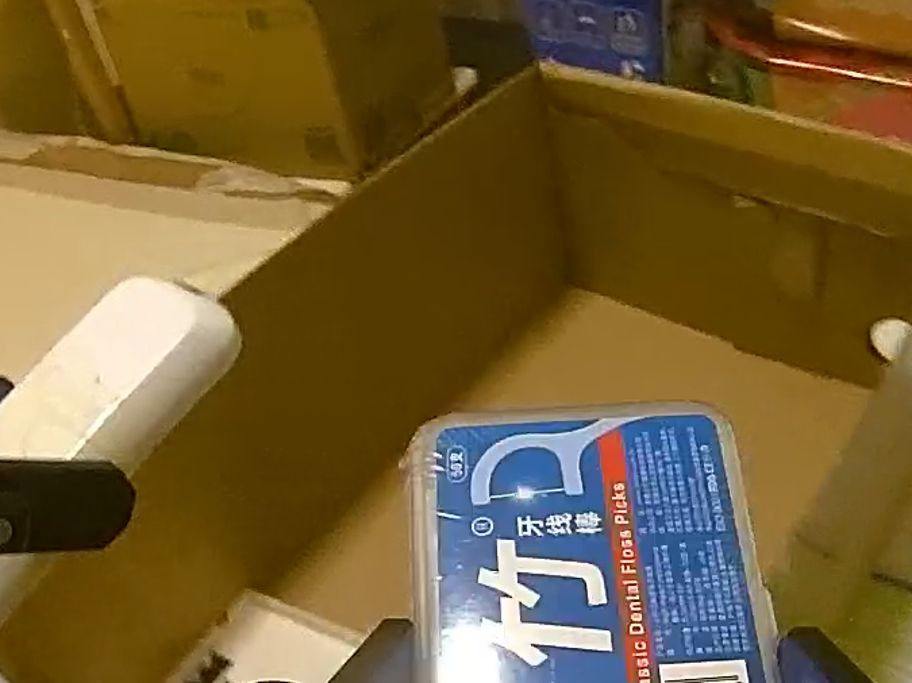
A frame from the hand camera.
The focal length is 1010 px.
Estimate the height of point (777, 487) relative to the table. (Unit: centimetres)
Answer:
It's 0.0 cm up.
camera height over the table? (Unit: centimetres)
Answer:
The camera is at 33.5 cm.
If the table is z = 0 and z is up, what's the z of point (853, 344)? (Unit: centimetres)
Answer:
Its height is 2.7 cm.
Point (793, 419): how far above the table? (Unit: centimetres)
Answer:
Its height is 0.0 cm.
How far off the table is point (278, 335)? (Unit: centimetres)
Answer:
It's 10.7 cm up.
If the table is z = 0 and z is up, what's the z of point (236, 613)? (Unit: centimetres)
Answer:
It's 2.0 cm up.
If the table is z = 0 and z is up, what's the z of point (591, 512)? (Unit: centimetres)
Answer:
Its height is 22.1 cm.
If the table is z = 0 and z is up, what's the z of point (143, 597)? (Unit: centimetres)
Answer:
It's 6.3 cm up.
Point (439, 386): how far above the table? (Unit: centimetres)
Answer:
It's 2.1 cm up.
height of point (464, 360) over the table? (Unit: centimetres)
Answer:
Its height is 2.1 cm.
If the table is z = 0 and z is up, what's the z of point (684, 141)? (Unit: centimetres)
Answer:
It's 11.0 cm up.
